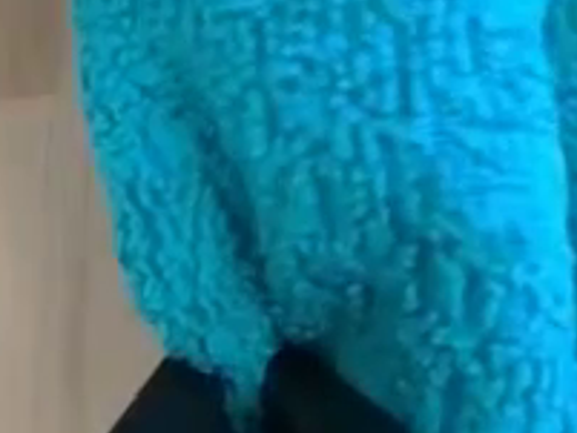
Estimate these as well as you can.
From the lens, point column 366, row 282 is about 10.2 centimetres away.
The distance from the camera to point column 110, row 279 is 11.8 centimetres.
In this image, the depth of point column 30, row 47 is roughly 12.8 centimetres.
